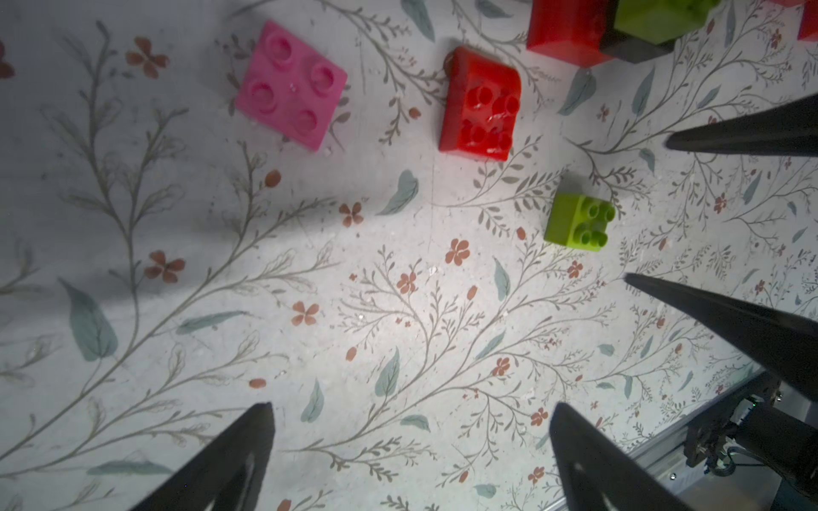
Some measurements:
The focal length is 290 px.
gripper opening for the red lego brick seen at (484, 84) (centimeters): 3.5
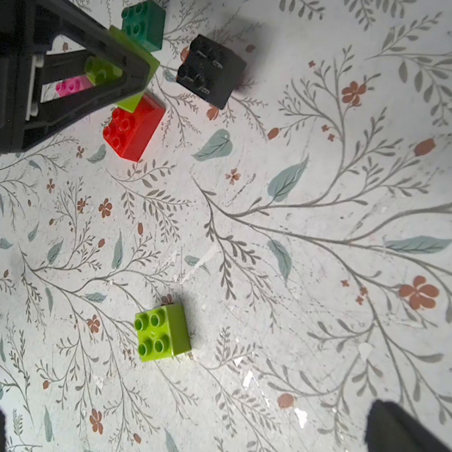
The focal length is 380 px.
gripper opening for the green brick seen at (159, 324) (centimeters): 3.6
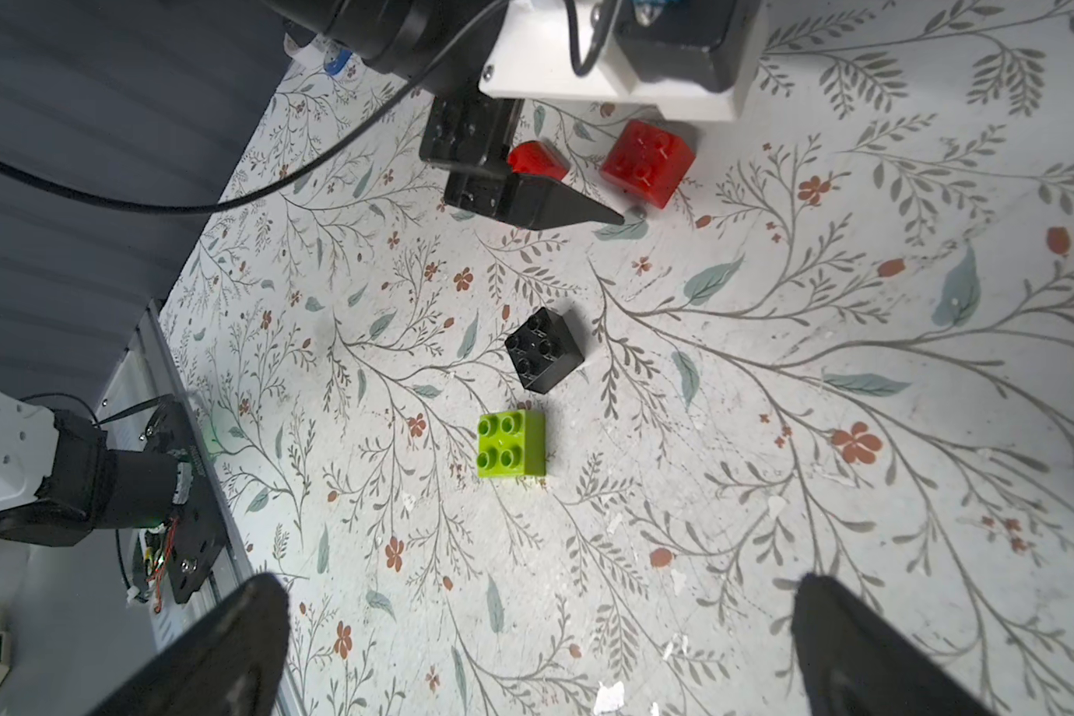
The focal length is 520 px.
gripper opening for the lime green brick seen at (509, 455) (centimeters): 3.6
